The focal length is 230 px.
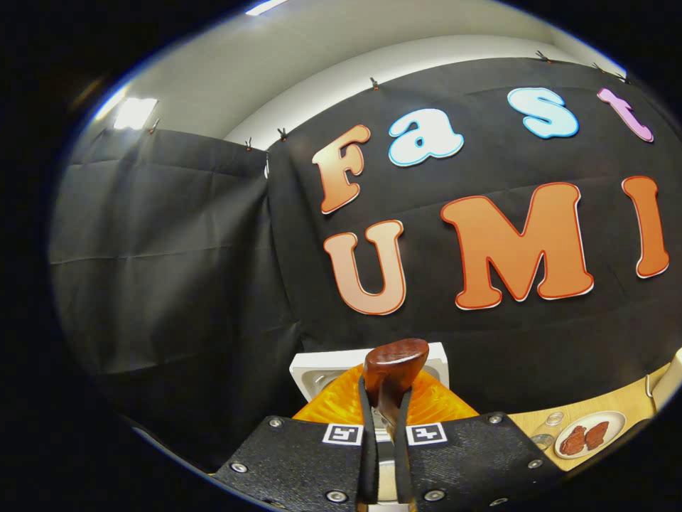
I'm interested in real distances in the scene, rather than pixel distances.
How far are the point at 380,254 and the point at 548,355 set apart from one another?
0.59 m

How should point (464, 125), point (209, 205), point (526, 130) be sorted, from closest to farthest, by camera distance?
point (526, 130) → point (464, 125) → point (209, 205)

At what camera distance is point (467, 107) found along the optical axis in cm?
45.8

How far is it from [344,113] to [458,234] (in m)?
0.70

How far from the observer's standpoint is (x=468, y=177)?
0.48 m

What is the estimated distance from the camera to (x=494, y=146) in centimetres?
42.8

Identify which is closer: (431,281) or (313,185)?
(431,281)

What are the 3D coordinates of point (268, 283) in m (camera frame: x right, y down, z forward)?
(-0.303, 0.125, 0.908)

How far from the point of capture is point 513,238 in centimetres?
41.5

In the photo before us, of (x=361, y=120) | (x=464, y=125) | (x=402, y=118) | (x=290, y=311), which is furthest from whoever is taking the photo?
(x=290, y=311)

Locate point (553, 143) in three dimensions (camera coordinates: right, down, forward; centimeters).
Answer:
(52.0, -34.7, 31.4)

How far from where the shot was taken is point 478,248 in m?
0.47

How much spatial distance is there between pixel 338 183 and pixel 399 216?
274 mm

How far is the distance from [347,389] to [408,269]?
0.54 m

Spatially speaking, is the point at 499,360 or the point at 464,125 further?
the point at 464,125

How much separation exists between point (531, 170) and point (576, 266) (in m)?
0.29

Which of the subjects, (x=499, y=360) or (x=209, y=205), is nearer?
(x=499, y=360)

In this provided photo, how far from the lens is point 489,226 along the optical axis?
45.2 centimetres

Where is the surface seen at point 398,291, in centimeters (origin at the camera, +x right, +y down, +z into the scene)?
(15.9, 11.5, 62.1)

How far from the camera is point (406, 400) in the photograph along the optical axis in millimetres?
75

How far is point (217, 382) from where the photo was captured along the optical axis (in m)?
0.60

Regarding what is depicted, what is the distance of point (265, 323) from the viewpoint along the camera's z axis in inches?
33.09

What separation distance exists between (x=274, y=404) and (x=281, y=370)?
181 mm
